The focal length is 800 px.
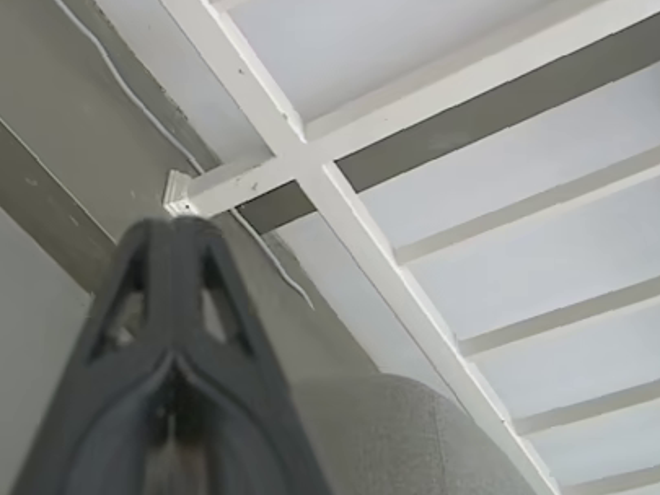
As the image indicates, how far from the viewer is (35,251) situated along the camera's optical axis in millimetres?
774

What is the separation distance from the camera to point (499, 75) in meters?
0.835

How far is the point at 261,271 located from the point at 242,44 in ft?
1.177

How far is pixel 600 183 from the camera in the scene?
37.04 inches

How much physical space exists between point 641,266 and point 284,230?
49.3 cm

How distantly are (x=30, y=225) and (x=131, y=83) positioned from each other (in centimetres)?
26.7

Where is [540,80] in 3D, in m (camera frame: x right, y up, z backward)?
(0.252, 0.207, -1.054)

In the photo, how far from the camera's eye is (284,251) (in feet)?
3.901

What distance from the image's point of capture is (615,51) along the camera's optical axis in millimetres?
1035

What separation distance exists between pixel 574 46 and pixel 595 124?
1.114 feet

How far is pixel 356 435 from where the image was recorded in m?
0.689

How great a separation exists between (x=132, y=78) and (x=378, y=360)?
2.094 ft

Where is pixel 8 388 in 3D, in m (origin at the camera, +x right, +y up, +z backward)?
(-0.281, -0.127, -0.678)

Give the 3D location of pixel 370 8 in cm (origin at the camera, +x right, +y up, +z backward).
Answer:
(5.1, 30.4, -103.9)

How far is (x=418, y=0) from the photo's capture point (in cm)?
103.6

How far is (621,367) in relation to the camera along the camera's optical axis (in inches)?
51.49

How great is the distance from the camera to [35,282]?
759mm
